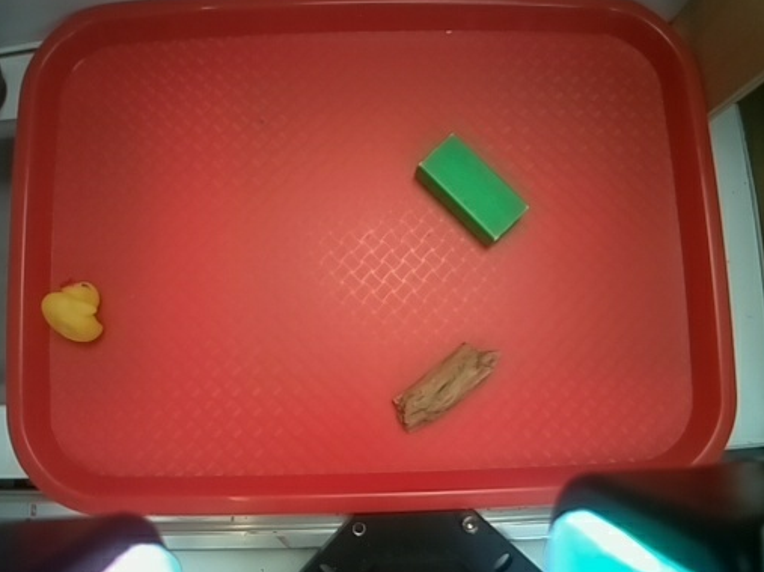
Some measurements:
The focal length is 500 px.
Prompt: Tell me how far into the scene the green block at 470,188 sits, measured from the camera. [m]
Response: I'd estimate 0.262 meters.

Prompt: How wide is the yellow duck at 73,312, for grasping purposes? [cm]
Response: About 2.8 centimeters.

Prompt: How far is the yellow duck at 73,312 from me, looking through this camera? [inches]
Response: Approximately 10.1 inches.

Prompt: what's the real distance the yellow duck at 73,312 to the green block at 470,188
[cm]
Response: It's about 22.0 centimeters.

